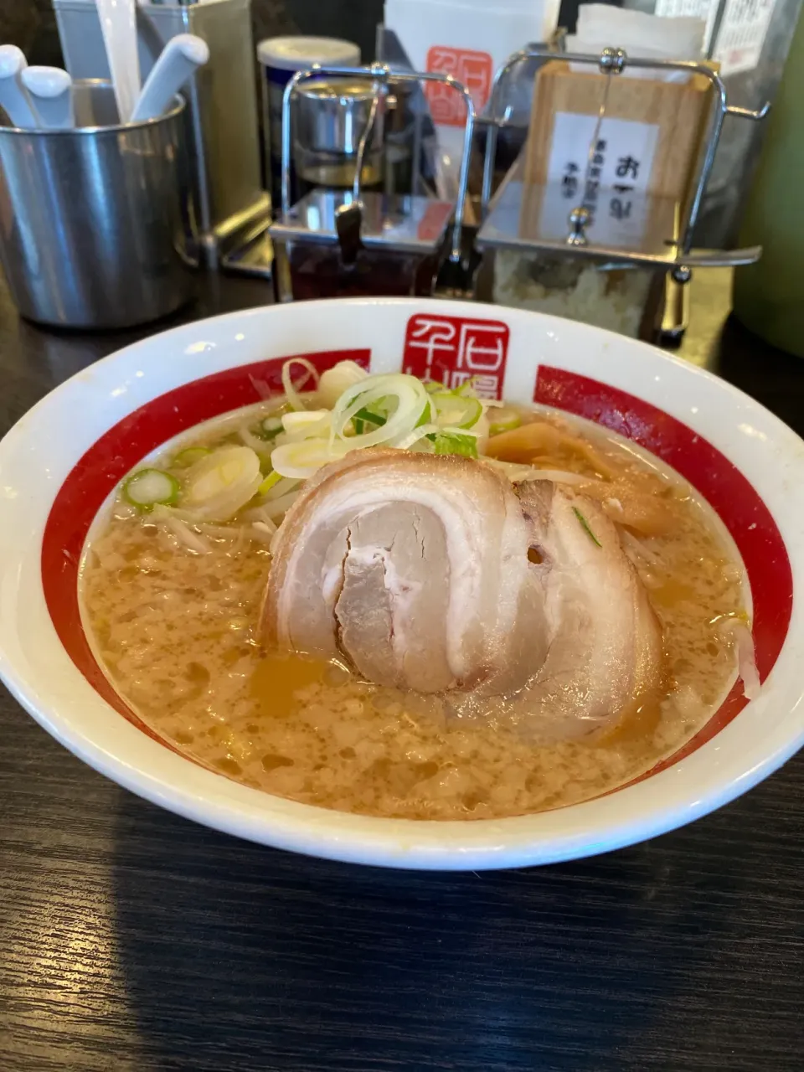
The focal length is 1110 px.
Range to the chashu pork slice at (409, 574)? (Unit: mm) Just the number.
327
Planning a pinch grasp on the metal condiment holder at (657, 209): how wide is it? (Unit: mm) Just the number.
123
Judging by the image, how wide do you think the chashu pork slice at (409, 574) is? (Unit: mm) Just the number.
81
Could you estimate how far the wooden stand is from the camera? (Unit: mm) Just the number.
494
